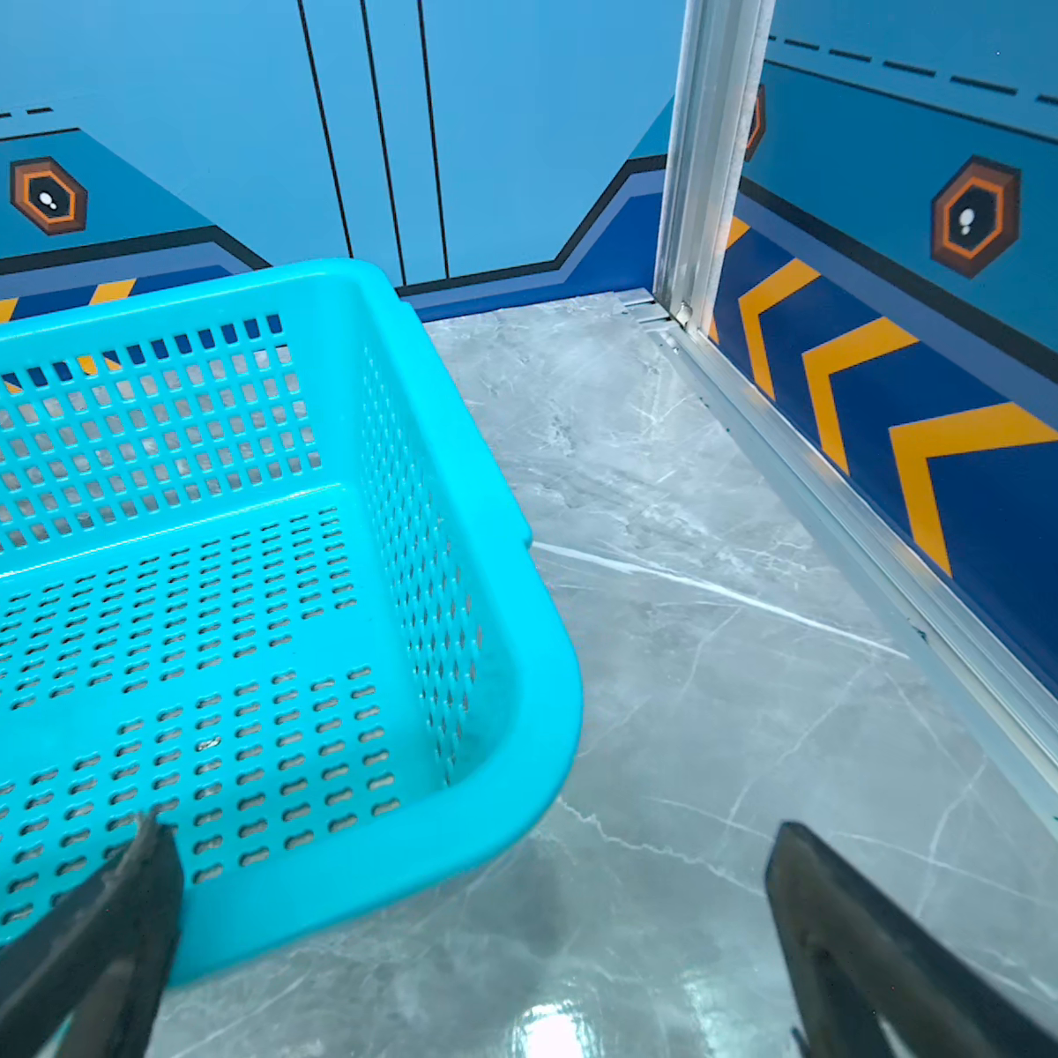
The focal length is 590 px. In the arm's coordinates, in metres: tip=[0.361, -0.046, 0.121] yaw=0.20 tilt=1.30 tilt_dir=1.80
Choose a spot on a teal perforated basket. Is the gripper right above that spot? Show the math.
Teal perforated basket: at (72, 570)
Spot straight below the gripper: (482, 875)
Gap right in the image ≈ -0.204 m
Gap up in the image ≈ 0.156 m
Image right, in the arm's axes = (cos(yaw), sin(yaw)) = (cos(0.20), sin(0.20)) = (0.980, 0.199)
Image up, in the arm's axes = (-sin(yaw), cos(yaw)) = (-0.199, 0.980)
Move = gap right × image right + gap up × image up = -0.204 × (0.980, 0.199) + 0.156 × (-0.199, 0.980) = (-0.231, 0.112) m
Target = tip + move = (0.361, -0.046) + (-0.231, 0.112) = (0.130, 0.066) m
Length of the move = √((-0.231)² + 0.112²) = 0.257 m
Lined up (within 0.02 m)? 0.257 ≥ 0.02, so no
